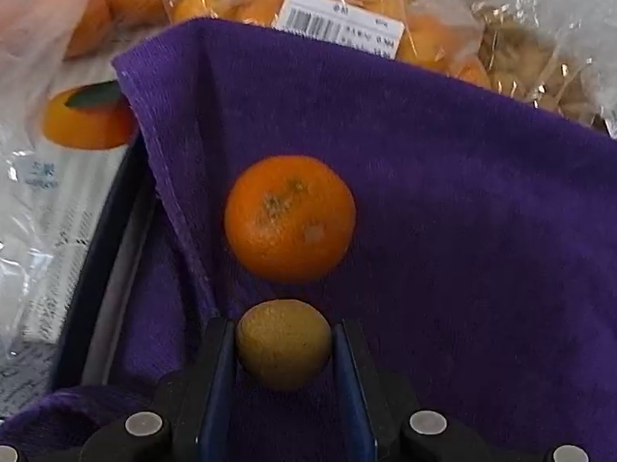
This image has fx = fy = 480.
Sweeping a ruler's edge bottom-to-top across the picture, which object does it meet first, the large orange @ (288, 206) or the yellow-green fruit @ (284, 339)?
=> the yellow-green fruit
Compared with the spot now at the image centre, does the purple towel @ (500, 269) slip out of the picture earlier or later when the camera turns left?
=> earlier
